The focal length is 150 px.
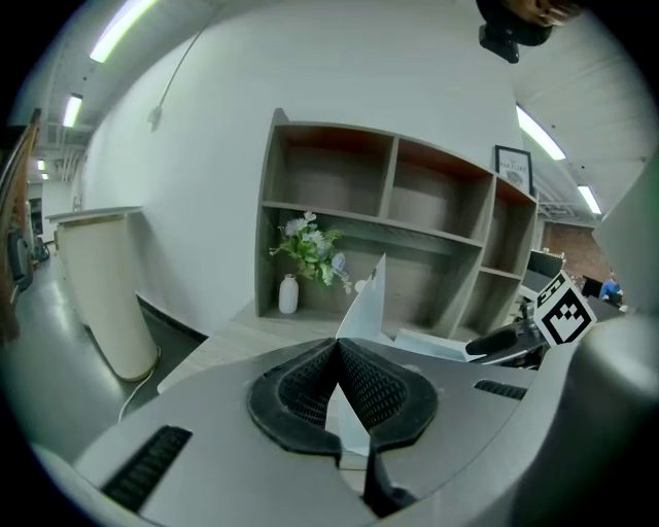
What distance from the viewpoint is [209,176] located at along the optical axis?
46.5 cm

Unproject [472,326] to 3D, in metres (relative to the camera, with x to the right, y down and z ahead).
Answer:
(0.605, 0.282, 0.518)

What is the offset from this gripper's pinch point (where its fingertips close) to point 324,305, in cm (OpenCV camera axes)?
(-3.9, 9.9, 43.1)

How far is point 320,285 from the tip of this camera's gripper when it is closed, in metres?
0.302

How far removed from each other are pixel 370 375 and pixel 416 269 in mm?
497

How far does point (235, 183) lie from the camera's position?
468 millimetres

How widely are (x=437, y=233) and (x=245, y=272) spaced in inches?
25.10

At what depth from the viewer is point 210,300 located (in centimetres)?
60.6

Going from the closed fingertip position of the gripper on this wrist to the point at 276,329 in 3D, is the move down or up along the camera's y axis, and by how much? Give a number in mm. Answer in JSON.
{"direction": "down", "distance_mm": 138}

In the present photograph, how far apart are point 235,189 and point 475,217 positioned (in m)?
0.799

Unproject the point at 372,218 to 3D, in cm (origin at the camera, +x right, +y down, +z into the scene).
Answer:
(8.8, -10.1, 34.3)

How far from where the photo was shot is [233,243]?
525 millimetres

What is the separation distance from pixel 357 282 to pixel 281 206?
0.336 meters

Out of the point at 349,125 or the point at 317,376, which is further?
the point at 349,125

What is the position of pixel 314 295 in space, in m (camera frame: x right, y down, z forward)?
(-0.067, 0.117, 0.534)

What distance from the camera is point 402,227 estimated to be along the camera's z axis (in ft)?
1.208

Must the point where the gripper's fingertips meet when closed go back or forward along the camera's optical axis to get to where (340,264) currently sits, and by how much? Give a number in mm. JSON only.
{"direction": "forward", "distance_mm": 279}

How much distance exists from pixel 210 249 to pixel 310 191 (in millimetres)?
471

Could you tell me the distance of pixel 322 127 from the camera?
301mm

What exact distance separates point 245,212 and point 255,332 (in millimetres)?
399

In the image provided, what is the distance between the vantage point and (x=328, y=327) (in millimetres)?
458

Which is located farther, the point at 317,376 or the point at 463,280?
the point at 463,280

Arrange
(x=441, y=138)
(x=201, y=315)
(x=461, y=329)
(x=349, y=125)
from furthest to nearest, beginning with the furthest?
(x=201, y=315), (x=461, y=329), (x=441, y=138), (x=349, y=125)

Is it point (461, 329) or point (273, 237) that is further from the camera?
point (461, 329)

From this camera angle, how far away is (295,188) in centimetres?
45.7

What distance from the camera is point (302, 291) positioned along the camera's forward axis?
1.748ft

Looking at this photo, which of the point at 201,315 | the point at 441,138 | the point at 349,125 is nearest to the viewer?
the point at 349,125
